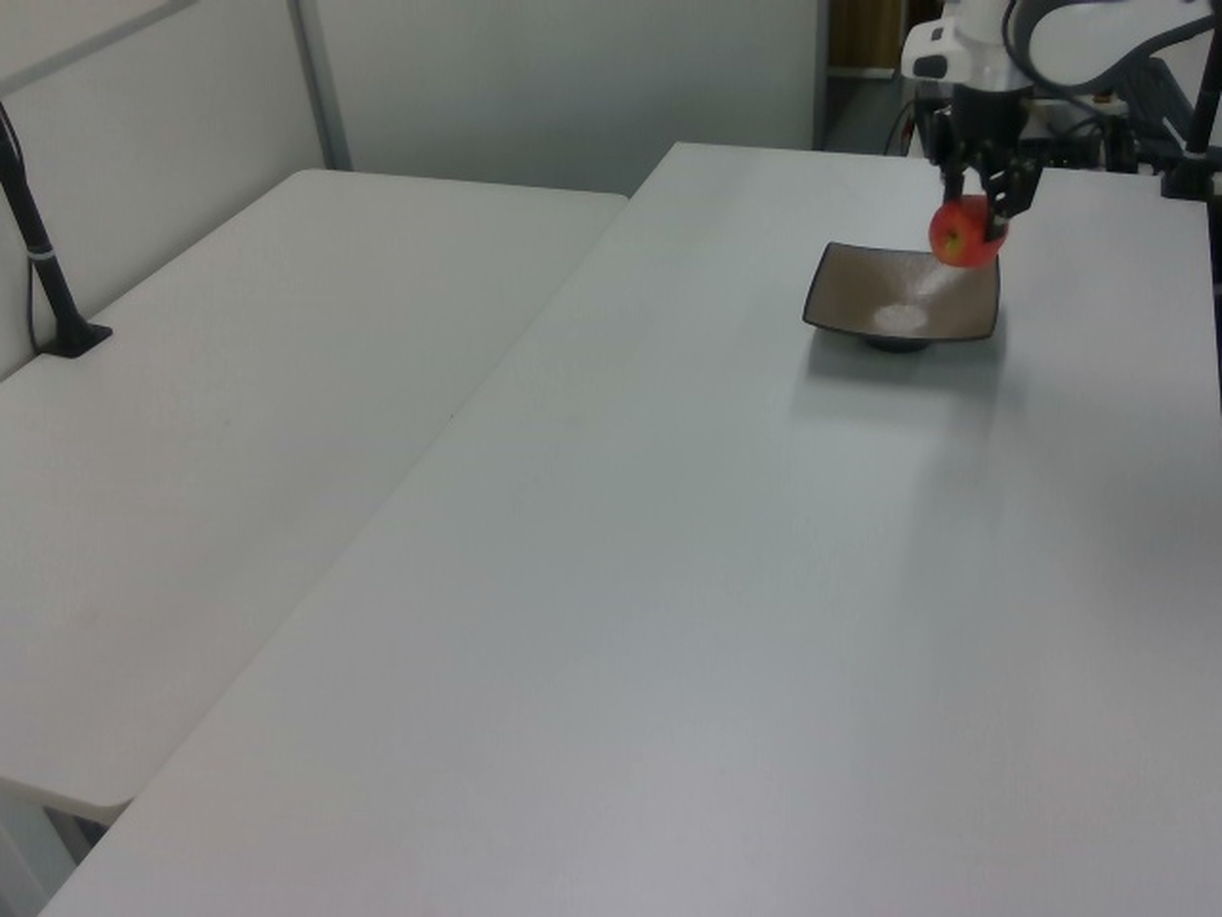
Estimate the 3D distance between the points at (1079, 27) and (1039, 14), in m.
0.035
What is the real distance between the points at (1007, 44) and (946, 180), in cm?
20.3
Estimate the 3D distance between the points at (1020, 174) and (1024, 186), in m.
0.016
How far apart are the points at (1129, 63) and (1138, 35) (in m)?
0.027
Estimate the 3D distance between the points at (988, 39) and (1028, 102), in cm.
9.1
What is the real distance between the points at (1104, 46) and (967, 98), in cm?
20.0
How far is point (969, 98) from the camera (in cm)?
111.1
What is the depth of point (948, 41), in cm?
108.7
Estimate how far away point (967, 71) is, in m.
1.083
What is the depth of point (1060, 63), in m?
0.942
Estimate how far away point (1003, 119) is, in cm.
111.3
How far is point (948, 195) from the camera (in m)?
1.250
